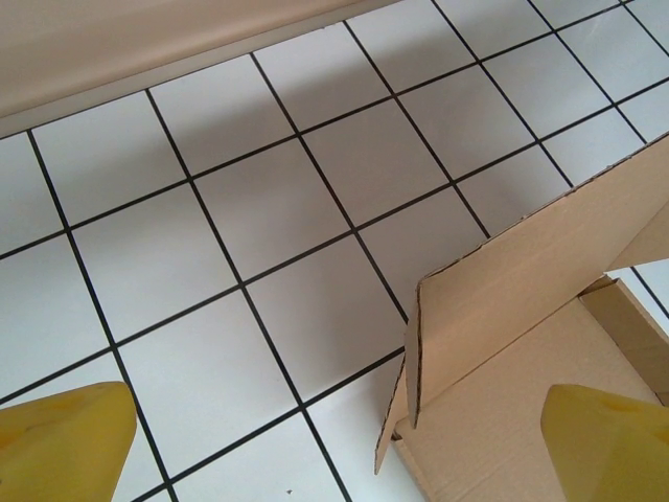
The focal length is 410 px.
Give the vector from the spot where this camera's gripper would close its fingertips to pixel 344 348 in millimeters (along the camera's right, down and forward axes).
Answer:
(7, 37, 215)

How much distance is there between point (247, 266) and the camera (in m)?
0.321

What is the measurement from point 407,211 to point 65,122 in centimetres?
29.6

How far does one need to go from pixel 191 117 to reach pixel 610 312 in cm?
37.9

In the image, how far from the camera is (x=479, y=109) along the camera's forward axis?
0.389m

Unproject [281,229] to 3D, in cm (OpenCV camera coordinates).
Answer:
(-4.1, -1.9, 33.3)

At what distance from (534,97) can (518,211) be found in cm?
12.7

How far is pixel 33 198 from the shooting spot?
1.055ft

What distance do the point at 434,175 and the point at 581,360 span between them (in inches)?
7.50

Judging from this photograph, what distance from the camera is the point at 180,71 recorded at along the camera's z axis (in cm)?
36.9

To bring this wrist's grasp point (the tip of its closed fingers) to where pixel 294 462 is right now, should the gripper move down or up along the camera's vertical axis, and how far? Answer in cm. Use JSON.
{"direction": "down", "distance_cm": 10.9}

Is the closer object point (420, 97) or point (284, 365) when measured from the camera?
point (284, 365)

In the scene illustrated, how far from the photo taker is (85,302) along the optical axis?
0.301 meters

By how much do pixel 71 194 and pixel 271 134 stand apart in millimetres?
167

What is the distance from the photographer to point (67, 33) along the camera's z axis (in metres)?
0.323

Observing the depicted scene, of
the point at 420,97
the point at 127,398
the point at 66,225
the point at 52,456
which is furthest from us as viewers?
the point at 420,97

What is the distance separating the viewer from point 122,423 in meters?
0.090

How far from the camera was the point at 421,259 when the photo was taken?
337mm

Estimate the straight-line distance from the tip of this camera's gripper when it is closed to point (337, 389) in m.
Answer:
0.216

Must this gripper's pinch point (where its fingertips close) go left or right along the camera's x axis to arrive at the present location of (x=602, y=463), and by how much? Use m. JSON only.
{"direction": "right", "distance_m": 0.048}

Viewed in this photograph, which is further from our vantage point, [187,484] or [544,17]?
[544,17]

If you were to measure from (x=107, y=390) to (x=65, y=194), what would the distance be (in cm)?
30.1

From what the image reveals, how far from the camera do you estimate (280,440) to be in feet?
0.937

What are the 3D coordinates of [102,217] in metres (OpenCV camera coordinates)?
(-0.180, -0.029, 0.323)

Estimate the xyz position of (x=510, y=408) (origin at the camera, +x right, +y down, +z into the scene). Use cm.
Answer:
(13.3, 11.6, 30.6)

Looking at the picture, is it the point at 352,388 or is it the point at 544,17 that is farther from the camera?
the point at 544,17

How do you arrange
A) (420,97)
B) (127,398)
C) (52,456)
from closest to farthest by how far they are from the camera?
(52,456) < (127,398) < (420,97)
